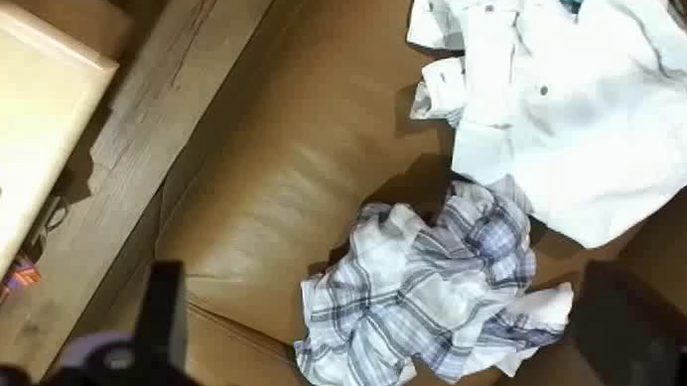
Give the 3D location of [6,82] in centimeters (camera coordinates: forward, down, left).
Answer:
(73.9, -11.8, 35.7)

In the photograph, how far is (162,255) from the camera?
2.950 ft

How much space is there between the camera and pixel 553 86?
2.578 feet

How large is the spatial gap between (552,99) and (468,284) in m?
0.21

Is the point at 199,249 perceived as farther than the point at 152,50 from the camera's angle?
No

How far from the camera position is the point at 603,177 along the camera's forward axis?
0.81 meters

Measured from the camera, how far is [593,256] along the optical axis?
98.1 cm

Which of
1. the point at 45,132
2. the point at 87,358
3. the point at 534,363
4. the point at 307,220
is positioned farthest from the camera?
the point at 534,363

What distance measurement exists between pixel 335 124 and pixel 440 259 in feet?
0.62

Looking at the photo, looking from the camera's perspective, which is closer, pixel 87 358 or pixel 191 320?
pixel 87 358

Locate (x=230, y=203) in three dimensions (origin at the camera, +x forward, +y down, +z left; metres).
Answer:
(0.851, 0.013, 0.134)

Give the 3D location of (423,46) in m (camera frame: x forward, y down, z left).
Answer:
(0.798, -0.156, -0.082)

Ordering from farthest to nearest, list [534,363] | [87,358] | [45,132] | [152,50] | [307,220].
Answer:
[152,50], [534,363], [307,220], [45,132], [87,358]

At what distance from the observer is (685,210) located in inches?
38.68

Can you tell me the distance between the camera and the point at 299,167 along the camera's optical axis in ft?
2.73

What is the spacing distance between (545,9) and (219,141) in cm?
41.0

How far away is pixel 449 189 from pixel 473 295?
4.70 inches

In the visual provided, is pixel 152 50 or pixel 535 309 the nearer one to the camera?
pixel 535 309

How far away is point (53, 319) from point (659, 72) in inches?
43.56

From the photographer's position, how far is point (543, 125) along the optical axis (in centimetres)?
79.3

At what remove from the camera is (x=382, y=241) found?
77.0 centimetres

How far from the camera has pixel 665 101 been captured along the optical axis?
78.8cm

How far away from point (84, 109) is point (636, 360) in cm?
72.3
